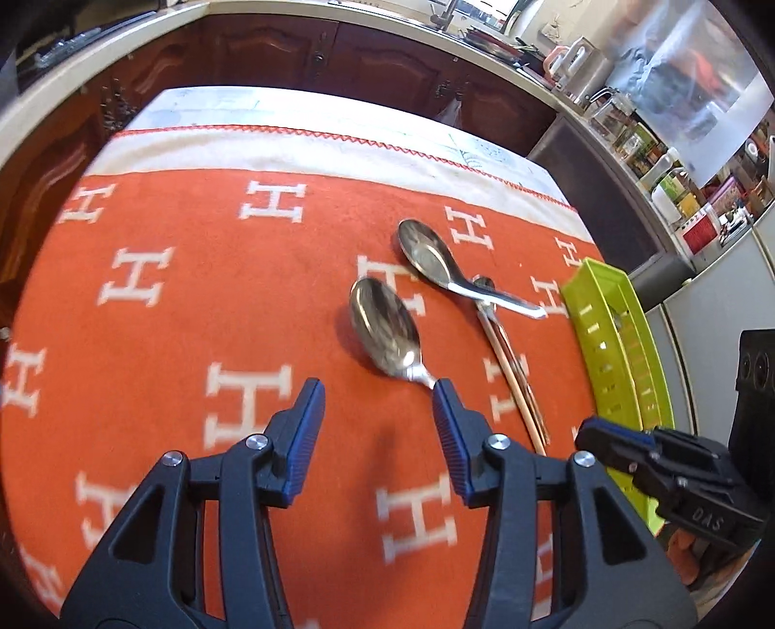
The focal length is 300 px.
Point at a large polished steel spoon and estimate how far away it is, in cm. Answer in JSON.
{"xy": [383, 324], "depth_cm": 16.6}
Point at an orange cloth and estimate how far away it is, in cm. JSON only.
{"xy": [254, 291], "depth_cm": 16.9}
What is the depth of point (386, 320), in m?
0.168
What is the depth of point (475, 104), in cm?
74.4
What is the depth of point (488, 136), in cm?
85.4
